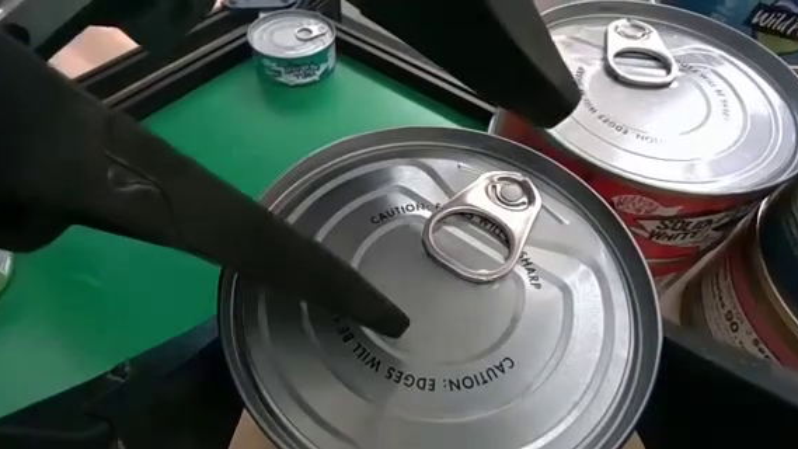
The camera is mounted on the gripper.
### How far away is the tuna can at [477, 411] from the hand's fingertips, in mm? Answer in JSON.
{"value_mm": 35}

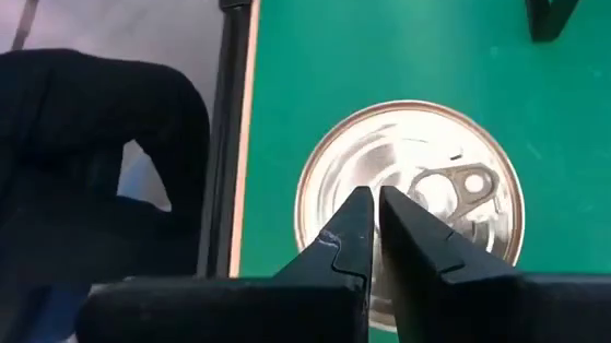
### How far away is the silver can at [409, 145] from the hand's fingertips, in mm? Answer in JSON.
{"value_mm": 30}

